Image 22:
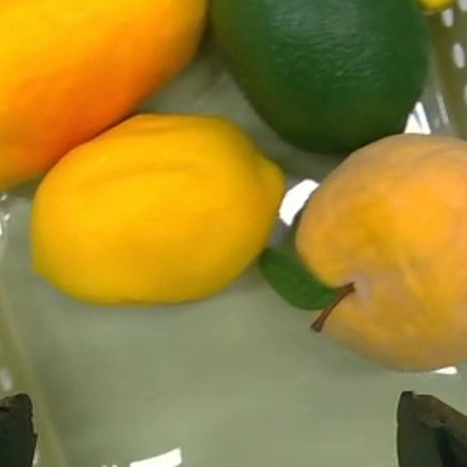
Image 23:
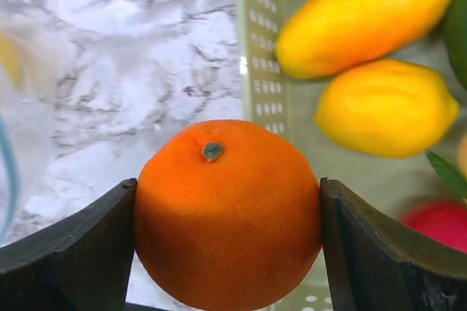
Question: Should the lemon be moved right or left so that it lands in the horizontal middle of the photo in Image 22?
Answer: Right

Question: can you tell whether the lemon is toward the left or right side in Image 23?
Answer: Right

